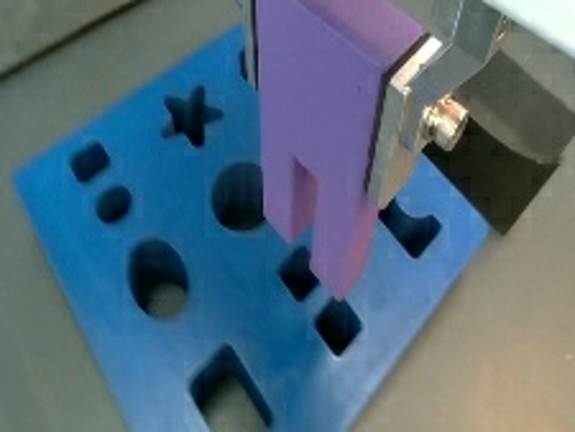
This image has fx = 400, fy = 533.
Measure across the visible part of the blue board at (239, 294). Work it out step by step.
Physical span ≈ 23.9 cm
Edge pixels: (44, 154), (374, 392)
Apparent span = √((374 − 44)² + (392 − 154)²) = 407 px
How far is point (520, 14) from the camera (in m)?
0.071
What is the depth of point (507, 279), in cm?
31.0
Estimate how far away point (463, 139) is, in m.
0.318
